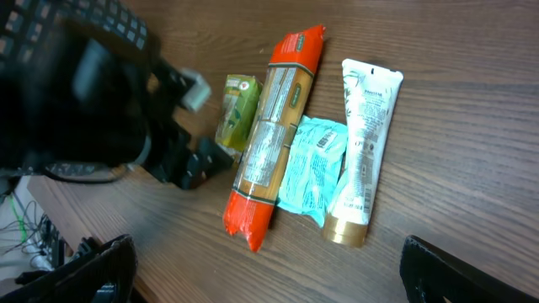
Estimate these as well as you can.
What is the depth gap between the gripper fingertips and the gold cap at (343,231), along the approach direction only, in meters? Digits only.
0.155
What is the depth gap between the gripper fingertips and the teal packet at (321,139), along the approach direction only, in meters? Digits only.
0.241
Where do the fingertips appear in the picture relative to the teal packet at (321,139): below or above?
Below
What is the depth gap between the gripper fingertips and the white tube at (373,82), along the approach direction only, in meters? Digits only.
0.254
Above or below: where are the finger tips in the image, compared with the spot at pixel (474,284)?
Above
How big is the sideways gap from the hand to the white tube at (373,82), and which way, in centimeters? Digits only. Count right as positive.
+12.4
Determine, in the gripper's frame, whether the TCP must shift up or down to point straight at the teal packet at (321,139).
down
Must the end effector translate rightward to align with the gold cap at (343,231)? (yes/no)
Yes
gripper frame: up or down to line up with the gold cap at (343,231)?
down
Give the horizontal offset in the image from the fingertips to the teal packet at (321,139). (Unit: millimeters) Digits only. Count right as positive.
+65
